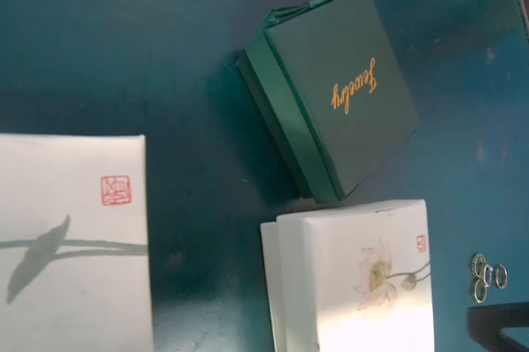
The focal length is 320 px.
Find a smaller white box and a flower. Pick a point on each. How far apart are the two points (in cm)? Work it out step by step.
Smaller white box: at (347, 260), depth ≈ 14.1 cm
Flower: at (379, 294), depth ≈ 14.9 cm
Difference in the image plane ≈ 2.4 cm
Depth difference = 14.9 − 14.1 = 0.8 cm
Total distance = √(difference in the image plane² + depth difference²) = √(2.4² + 0.8²) = 2.5 cm
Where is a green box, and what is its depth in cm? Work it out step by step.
Location: (318, 63)
Edges: (292, 6), (372, 170)
Apparent size = √((372 − 292)² + (170 − 6)²) = 182 px
Physical size ≈ 8.6 cm
Depth = focal length × physical size / apparent size = 320 × 8.6 / 182 = 15.1 cm
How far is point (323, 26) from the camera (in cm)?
15.8
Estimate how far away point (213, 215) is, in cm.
15.7
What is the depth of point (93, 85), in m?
0.14
